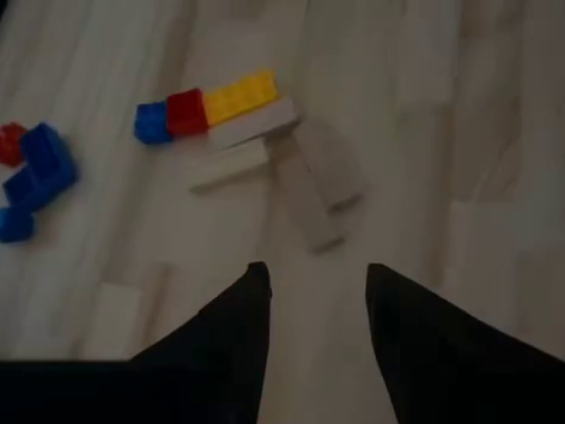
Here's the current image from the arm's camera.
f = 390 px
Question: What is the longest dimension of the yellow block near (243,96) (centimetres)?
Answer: 6.4 centimetres

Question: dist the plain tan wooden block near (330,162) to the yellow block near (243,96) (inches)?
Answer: 3.8 inches

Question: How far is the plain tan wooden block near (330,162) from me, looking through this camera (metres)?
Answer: 0.298 metres

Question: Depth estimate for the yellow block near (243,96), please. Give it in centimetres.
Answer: 32.8 centimetres

